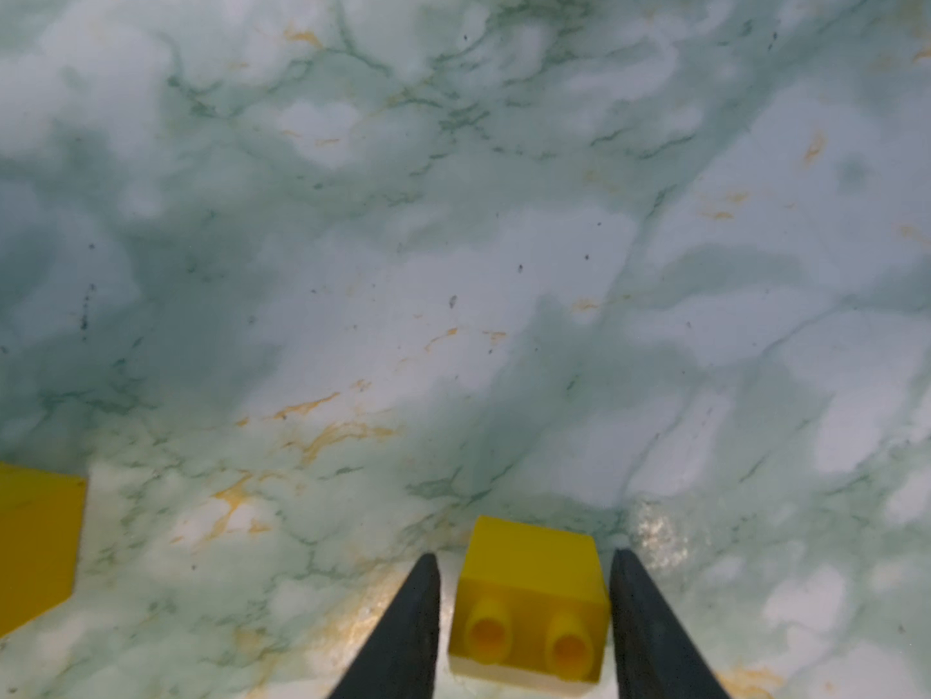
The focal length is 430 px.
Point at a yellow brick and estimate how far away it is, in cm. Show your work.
Position in the image: (530, 620)
Endpoints: (457, 591), (609, 616)
Apparent size = √((609 - 457)² + (616 - 591)²) = 154 px
Physical size ≈ 3.0 cm
Distance from the camera = focal length × physical size / apparent size = 430 × 3.0 / 154 = 8.4 cm
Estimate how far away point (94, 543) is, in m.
0.118
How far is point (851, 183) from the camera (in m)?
0.113
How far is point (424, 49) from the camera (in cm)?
11.6
